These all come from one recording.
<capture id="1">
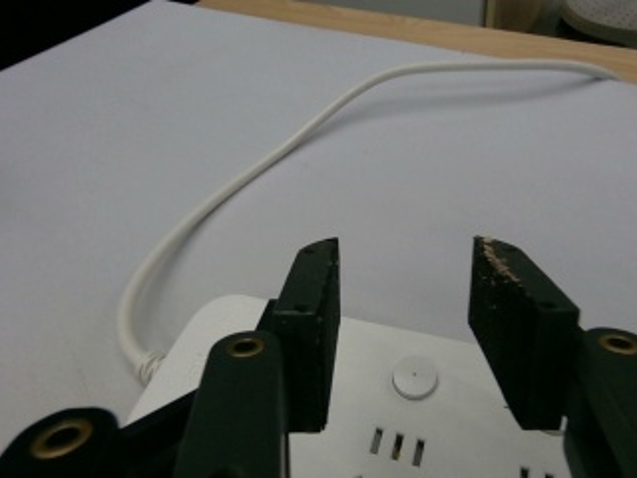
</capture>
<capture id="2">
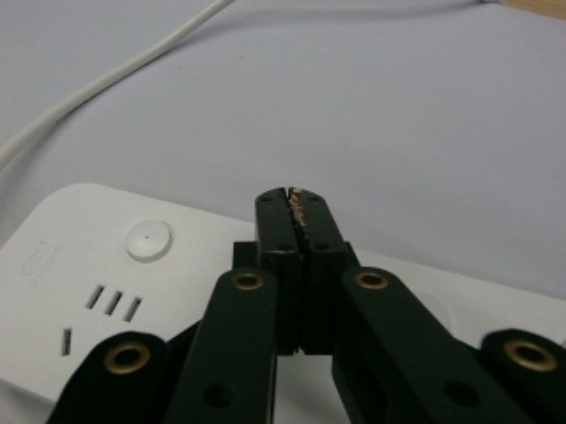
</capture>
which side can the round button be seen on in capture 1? Right
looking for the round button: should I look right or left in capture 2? Left
